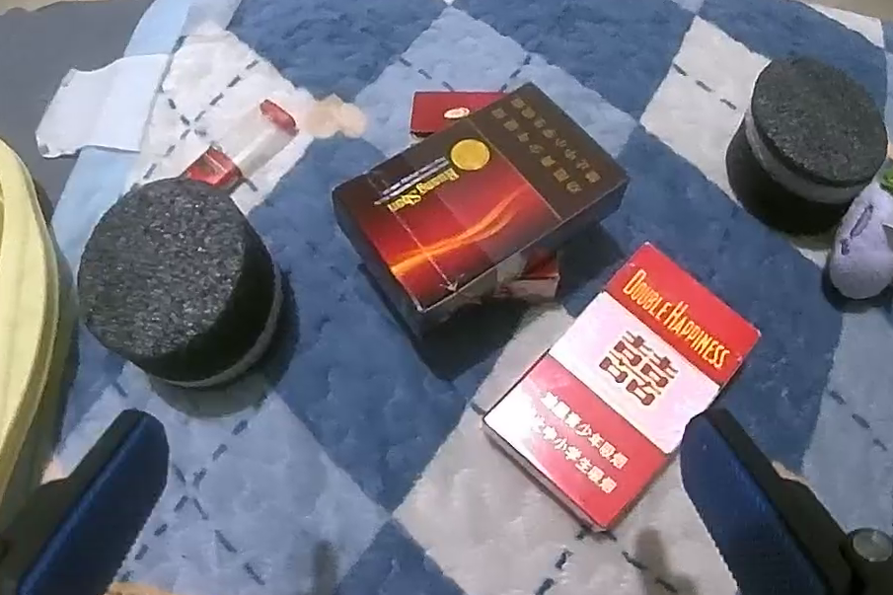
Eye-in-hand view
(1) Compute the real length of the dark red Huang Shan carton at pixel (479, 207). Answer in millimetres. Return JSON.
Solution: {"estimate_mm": 92}
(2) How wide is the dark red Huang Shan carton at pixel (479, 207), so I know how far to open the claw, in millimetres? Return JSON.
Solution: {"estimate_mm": 58}
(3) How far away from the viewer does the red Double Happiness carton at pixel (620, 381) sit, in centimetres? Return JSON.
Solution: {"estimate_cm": 19.0}
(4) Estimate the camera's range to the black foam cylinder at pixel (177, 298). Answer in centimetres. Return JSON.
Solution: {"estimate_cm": 18.5}
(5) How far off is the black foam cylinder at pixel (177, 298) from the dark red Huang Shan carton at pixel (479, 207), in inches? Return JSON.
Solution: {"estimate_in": 4.1}
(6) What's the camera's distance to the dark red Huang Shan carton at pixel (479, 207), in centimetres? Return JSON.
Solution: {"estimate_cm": 19.9}
